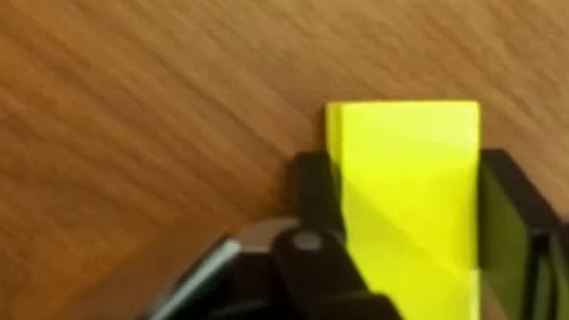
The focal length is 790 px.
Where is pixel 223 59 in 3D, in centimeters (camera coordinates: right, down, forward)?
(-1.3, -2.2, 17.4)

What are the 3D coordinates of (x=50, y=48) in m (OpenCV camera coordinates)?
(-0.051, -0.024, 0.172)

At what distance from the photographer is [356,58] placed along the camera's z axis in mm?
175

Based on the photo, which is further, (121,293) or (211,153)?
(211,153)

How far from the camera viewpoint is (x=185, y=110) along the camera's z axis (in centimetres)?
17.5

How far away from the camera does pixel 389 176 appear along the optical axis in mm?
162

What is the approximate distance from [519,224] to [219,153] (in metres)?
0.067

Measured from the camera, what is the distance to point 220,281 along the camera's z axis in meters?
0.119

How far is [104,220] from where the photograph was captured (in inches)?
6.94

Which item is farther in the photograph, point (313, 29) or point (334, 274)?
point (313, 29)

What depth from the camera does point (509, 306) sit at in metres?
0.149

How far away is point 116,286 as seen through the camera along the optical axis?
0.118 m

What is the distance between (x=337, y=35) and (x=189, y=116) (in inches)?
1.47

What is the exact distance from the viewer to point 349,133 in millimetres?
162

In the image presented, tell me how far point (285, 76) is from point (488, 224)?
0.053m

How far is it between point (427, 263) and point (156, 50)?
73mm

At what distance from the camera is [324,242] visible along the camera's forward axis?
5.05 inches

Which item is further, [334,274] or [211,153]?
[211,153]

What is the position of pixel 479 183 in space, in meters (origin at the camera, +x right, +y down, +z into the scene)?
(0.040, 0.005, 0.165)

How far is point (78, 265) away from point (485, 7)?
0.106 m

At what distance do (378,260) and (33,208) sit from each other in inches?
3.00
